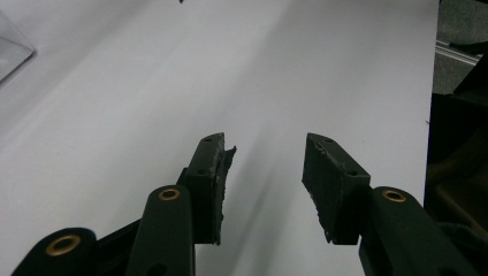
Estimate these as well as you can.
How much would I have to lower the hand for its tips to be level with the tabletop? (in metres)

Around 0.051 m.

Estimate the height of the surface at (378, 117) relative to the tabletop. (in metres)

Around 0.000 m.

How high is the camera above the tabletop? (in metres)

Around 0.153 m.

